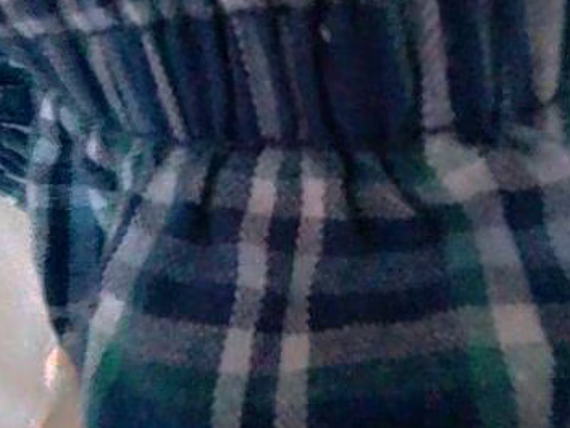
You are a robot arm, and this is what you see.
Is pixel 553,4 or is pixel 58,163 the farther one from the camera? Pixel 58,163, I'd say.
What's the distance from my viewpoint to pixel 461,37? The camera is 6.5 cm from pixel 461,37.
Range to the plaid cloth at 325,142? That's 6.9 cm.
